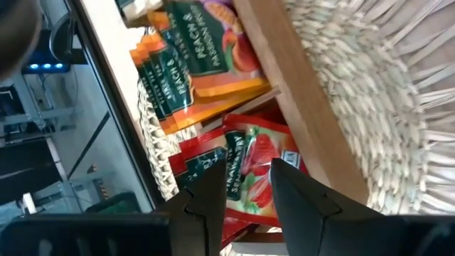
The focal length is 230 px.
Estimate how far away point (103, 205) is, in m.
2.232
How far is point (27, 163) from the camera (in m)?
3.060
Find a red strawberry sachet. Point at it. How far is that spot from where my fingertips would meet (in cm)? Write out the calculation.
Where the fingertips would meet: pixel (250, 170), depth: about 11.0 cm
Red strawberry sachet: pixel (269, 144), depth: about 13.7 cm
Ahead = object depth - fingertip depth = 13.7 - 11.0 = 2.7 cm
Right of the fingertips: about 1.4 cm
Down from the fingertips: about -1.1 cm
Distance = sqrt(ahead^2 + right^2 + down^2) = sqrt(2.7^2 + 1.4^2 + (-1.1)^2) = 3.2 cm
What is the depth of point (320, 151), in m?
0.122
